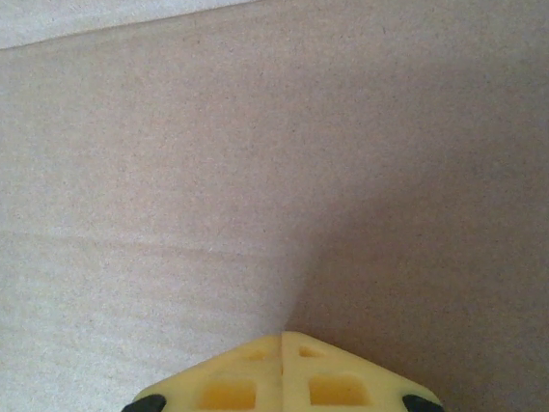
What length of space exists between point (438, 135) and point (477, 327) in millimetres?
42

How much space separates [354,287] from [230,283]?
0.108 ft

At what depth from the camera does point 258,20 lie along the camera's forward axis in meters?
0.104

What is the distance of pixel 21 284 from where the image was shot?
0.132 m

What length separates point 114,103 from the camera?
0.122 m

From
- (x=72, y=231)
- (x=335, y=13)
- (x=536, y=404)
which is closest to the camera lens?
(x=536, y=404)

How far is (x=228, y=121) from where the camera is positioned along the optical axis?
0.345 ft

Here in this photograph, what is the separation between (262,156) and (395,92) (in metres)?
0.036

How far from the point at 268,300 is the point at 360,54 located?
0.212 ft

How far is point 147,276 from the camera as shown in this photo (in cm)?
11.1

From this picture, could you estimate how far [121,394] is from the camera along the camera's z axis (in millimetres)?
112

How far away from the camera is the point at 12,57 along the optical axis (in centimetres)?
14.3

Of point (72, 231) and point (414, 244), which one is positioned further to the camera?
point (72, 231)

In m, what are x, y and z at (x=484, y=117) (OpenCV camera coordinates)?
(0.045, -0.019, 0.081)

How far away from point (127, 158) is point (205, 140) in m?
0.028

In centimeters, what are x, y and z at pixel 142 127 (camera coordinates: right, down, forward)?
(-4.0, -2.4, 11.7)

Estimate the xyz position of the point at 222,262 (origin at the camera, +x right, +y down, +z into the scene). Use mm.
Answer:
(-14, 15, 102)

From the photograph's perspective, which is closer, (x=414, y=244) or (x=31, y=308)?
(x=414, y=244)

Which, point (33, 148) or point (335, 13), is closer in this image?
point (335, 13)

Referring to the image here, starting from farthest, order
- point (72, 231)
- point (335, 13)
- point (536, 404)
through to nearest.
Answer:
point (72, 231)
point (335, 13)
point (536, 404)

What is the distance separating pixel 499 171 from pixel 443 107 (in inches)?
0.72

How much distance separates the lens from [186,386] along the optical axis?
0.066m

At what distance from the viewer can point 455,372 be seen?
0.259 feet
